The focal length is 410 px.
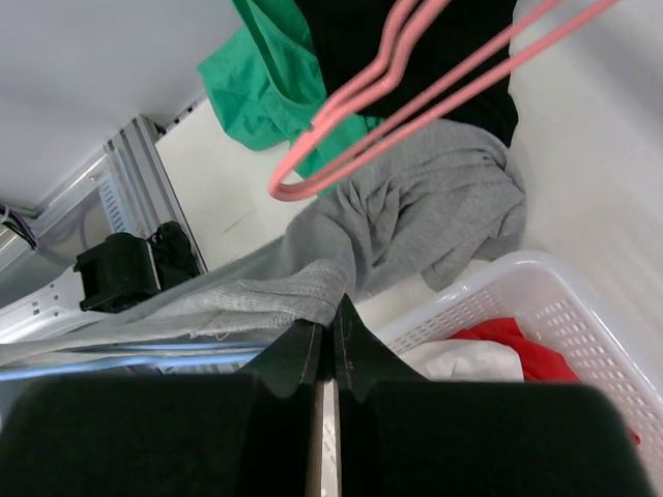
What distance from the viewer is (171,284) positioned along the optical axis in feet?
1.63

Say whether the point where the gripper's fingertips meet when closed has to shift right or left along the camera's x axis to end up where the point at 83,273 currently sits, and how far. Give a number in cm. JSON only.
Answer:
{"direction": "left", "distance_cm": 27.4}

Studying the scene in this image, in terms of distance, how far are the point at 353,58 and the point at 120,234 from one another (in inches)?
12.40

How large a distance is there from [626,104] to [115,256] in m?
0.56

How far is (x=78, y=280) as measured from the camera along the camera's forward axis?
1.451 feet

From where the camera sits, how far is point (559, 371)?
0.35m

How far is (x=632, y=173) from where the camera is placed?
0.39 meters

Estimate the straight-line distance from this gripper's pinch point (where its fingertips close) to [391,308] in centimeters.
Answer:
31.7

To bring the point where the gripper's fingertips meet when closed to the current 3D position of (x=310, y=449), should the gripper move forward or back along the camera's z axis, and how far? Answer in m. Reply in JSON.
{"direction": "back", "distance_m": 0.088}

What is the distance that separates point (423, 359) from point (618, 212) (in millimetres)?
242

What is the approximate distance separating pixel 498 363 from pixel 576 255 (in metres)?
0.15

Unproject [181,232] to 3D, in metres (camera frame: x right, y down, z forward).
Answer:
(-0.217, -0.031, 0.579)

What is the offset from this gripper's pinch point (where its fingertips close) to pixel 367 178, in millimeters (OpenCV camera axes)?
(35, -90, 240)

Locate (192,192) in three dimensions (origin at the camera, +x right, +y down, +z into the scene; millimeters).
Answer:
(-208, -91, 596)

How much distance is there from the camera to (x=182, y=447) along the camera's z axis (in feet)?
0.10

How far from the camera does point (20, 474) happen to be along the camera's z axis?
0.03m

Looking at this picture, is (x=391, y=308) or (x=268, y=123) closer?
(x=391, y=308)

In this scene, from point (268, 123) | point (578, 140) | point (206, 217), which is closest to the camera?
point (578, 140)

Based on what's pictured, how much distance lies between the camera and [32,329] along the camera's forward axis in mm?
455

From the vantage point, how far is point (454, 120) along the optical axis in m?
0.39

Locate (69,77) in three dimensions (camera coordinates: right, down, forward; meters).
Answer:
(-0.368, -0.247, 0.560)

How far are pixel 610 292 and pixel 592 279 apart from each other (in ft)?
0.06

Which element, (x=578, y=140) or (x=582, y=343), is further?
(x=578, y=140)

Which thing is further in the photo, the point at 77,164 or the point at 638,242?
the point at 77,164

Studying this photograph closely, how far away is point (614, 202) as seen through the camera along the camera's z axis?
39.4 centimetres

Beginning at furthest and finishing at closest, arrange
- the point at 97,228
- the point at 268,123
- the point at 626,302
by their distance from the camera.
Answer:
the point at 97,228 → the point at 268,123 → the point at 626,302

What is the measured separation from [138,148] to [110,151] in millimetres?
63
